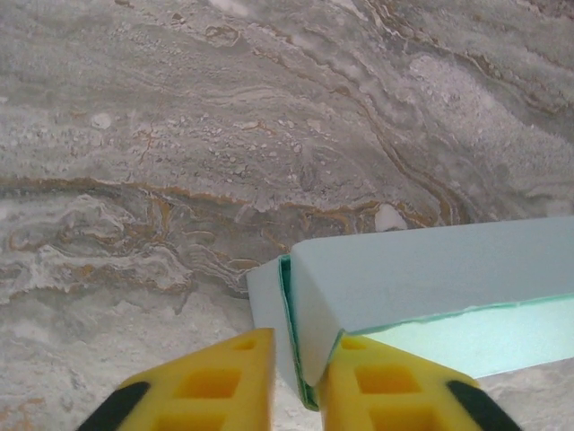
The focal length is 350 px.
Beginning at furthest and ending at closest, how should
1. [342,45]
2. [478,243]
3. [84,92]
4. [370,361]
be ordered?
[342,45] → [84,92] → [478,243] → [370,361]

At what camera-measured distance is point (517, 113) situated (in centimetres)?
26.2

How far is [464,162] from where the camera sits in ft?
0.795

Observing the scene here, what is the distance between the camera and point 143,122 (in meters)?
0.204

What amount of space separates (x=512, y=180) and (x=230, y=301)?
0.689 feet

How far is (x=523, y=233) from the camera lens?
0.402ft

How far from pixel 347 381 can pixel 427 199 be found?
18.8 cm

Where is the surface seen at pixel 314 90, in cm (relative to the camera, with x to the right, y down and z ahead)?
(1.5, -8.3, 23.2)

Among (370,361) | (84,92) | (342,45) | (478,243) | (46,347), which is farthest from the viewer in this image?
(342,45)

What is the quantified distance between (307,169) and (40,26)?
7.03 inches

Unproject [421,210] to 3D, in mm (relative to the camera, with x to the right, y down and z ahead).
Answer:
(84, -4, 227)

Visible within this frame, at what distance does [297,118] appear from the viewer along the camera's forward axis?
0.225m

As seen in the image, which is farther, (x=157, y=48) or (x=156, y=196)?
(x=157, y=48)

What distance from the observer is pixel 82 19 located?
0.212 m

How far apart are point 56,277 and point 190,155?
9.4 centimetres

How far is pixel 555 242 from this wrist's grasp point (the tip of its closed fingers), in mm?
98

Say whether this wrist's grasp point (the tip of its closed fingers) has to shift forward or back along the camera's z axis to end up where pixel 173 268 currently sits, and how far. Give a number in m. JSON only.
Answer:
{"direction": "forward", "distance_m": 0.096}

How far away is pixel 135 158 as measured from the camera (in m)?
0.198

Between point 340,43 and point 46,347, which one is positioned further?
point 340,43

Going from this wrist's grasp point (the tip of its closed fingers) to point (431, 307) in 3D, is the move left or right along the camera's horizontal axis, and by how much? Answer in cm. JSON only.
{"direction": "right", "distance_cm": 3.4}

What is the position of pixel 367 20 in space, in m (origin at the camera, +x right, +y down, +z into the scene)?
(0.055, -0.143, 0.255)

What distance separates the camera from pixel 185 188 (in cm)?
20.0

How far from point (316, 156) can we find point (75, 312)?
0.157 meters

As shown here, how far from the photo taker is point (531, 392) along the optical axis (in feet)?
0.695

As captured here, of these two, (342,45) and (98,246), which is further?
(342,45)

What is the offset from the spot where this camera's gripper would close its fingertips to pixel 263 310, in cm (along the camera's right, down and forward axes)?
(-1.5, 1.0, 7.4)
